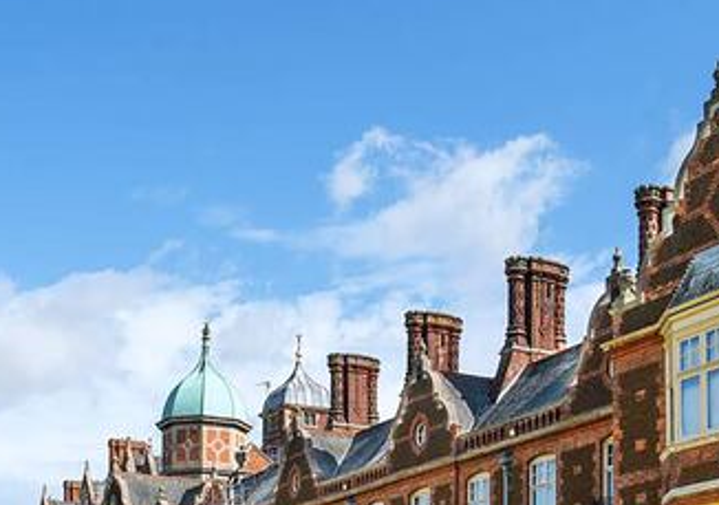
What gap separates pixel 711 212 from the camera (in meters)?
28.5

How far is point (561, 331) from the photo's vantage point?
4254 cm

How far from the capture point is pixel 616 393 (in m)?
30.6

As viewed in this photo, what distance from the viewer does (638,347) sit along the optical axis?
29.8 m

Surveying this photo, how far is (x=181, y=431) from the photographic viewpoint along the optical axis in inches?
2791

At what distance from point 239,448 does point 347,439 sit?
19.8m

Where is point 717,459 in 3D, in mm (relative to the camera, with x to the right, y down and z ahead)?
(5845, 3384, 26444)

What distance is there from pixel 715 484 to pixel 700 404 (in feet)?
5.39

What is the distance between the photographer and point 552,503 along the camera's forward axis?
35.6 m

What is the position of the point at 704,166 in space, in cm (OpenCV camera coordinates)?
(609, -151, 2889)

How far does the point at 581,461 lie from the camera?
3459cm

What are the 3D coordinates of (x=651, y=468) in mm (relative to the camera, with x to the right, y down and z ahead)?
(5225, 3867, 28985)

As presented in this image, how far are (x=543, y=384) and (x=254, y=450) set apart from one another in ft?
117

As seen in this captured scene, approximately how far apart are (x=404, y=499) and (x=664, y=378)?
16.0m

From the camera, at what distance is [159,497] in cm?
5754

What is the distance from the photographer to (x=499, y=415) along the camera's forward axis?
39497mm

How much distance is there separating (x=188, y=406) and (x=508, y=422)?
114ft
